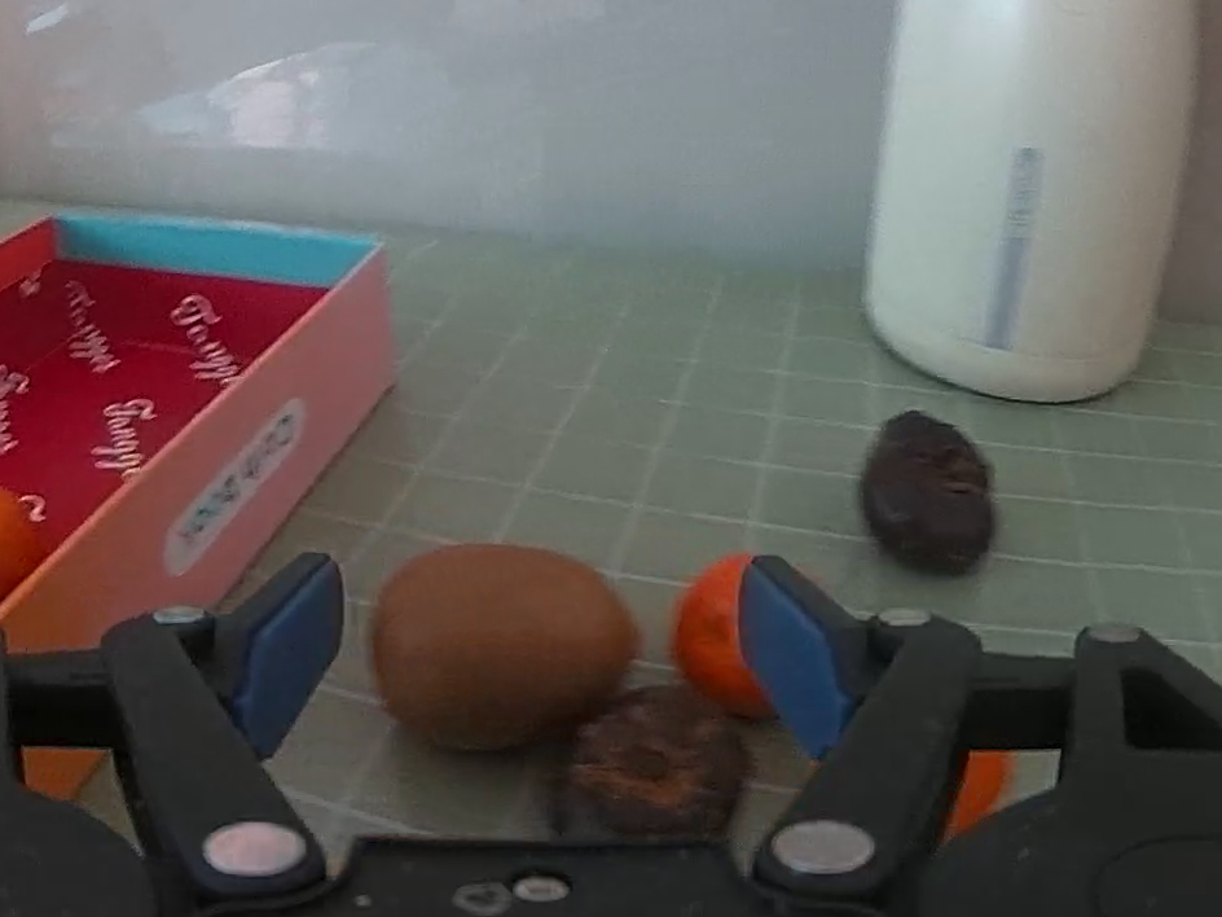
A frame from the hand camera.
Query: right or left: where does the brown kiwi have to go to get to the white thermos jug?
Result: Right
Query: compared to the dark wrinkled fruit @ 653,764, is the white thermos jug closer to or farther from the camera?
Result: Farther
Query: which direction does the white thermos jug need to be dragged to reach the dark wrinkled fruit @ 653,764, right or left?
Result: Left
Query: The white thermos jug is staying where it is; to get the brown kiwi there, must it go farther from the camera or closer to it?
Result: Farther
Query: Is the brown kiwi more than 10 cm wide? Return a boolean.
Result: False
